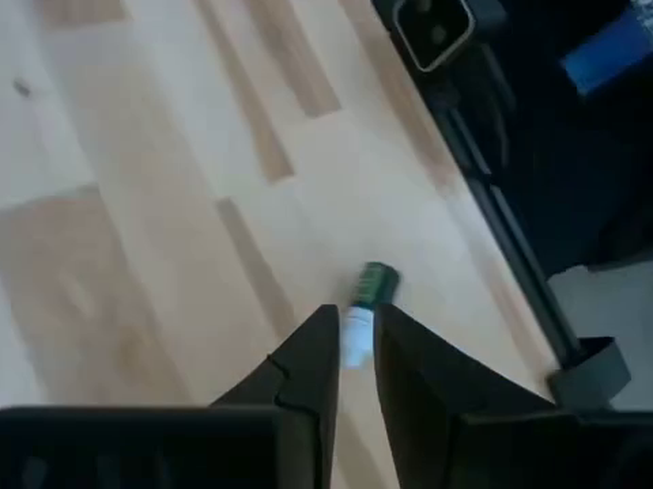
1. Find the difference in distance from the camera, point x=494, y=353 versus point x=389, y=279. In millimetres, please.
33 mm.
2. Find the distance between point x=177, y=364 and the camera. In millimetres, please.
182 mm.
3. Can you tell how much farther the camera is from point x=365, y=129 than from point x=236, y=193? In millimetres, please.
37 mm.
